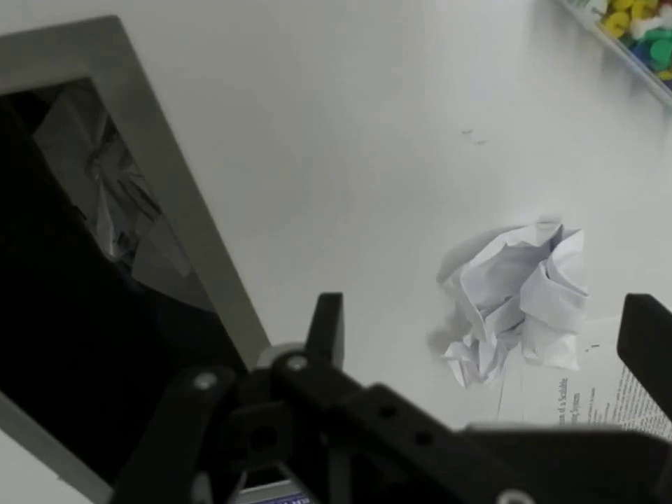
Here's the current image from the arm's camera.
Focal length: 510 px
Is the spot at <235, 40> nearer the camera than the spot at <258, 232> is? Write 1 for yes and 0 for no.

1

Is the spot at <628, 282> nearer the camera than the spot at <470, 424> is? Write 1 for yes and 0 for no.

1

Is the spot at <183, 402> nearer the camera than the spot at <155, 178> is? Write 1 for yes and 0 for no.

1

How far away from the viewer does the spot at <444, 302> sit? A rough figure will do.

about 27 cm

